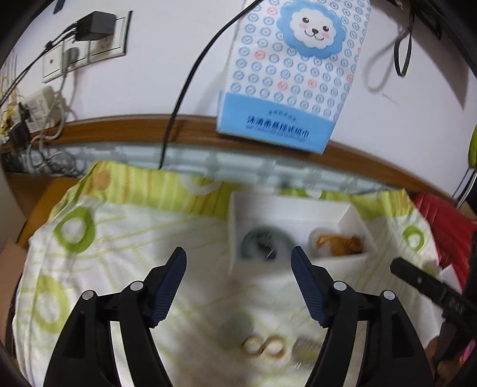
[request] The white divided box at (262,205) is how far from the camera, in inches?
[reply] around 9.1 in
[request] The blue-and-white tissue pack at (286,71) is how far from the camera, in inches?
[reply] around 6.1 in
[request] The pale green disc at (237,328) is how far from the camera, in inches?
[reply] around 5.6 in
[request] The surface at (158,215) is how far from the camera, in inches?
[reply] around 8.7 in
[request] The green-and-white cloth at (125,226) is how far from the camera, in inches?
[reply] around 7.8 in
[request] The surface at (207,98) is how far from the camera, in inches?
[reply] around 9.7 in
